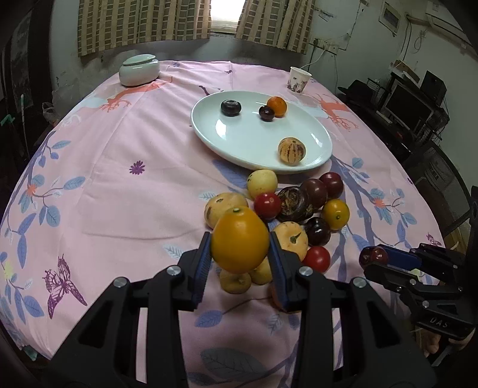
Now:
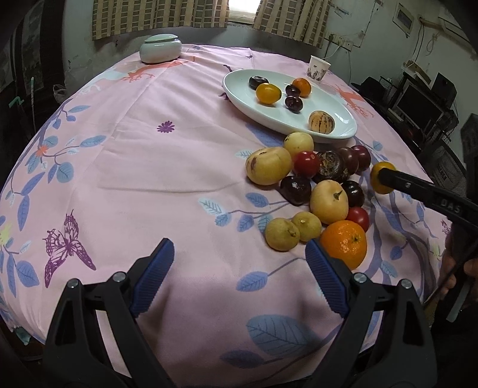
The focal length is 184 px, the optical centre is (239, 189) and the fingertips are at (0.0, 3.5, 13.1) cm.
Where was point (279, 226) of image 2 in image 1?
[229, 276]
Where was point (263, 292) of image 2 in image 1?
[217, 328]
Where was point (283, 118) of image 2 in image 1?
[252, 148]
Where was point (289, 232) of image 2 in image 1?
[238, 281]
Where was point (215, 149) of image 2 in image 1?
[180, 193]
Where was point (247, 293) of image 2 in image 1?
[204, 328]
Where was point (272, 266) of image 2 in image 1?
[227, 305]
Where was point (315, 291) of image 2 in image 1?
[264, 329]
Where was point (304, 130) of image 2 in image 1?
[269, 165]
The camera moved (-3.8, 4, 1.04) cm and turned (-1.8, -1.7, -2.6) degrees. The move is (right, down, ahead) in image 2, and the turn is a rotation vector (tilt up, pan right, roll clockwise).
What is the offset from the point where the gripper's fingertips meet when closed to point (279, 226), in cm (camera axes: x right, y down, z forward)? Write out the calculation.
Match in image 1: (229, 276)
Lens distortion: small
With the camera's turn undone = (229, 276) rotated by (1.8, 1.7, 2.6) degrees = (231, 269)
Disparity in x = 231 - 279 = -48 px
Pixels from centre = 231 - 239 = -8 px
Depth = (focal length * move right - pixels from centre * move ahead) / disparity = (184 * (-3.8) - (-8) * 1.04) / (-48) = (-699.2 - (-8.32)) / (-48) = -690.88 / (-48) = 14.4 cm
Right of the camera = (x - centre x) * depth / focal length = (279 - 239) * 14.4 / 184 = 3.1 cm
Down from the camera = (y - centre y) * depth / focal length = (226 - 189) * 14.4 / 184 = 2.9 cm
From the fingertips = (right, down, depth) - fingertips = (3.1, 2.9, 14.4) - (0.0, 3.5, 13.1) = (3.1, -0.6, 1.3) cm
Would the fingertips close on that exact spot? maybe
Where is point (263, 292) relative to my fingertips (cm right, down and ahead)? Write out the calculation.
Match in image 1: (217, 328)
Lens distortion: too large to triangulate
Depth by eye: about 11.6 cm
Right of the camera: about 1.7 cm
Down from the camera: about 7.4 cm
From the fingertips = (right, down, depth) - fingertips = (1.7, 7.4, 11.6) - (0.0, 3.5, 13.1) = (1.7, 3.9, -1.5) cm
Would the fingertips close on that exact spot? no
